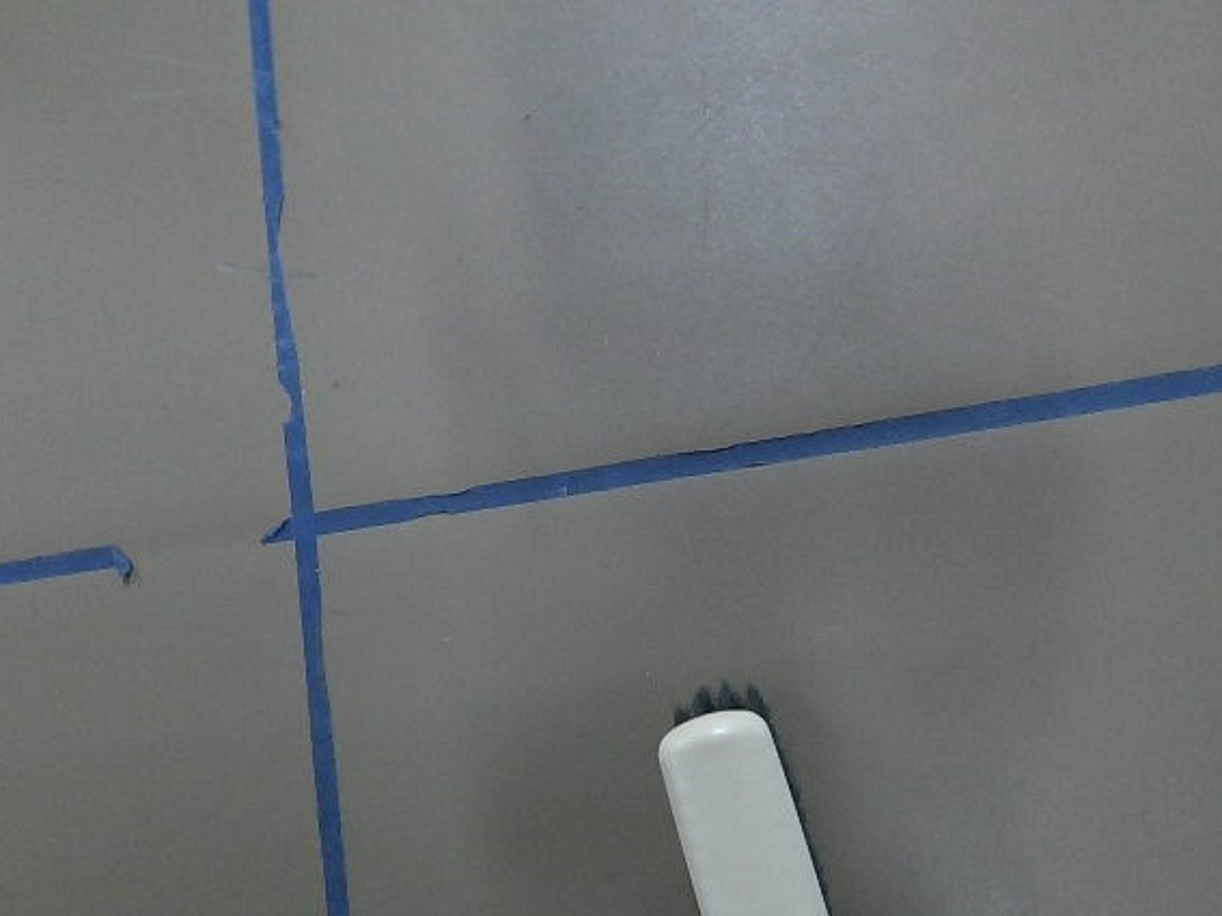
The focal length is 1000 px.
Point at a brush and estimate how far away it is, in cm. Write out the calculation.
Pixel: (736, 807)
Edges: (693, 887), (808, 853)
Apparent span = √((808 - 693)² + (887 - 853)²) = 120 px
Real span ≈ 3.9 cm
Depth = focal length × real span / apparent span = 1000 × 3.9 / 120 = 32.5 cm
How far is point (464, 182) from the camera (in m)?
0.417
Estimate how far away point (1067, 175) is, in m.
0.376
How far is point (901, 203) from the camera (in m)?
0.385
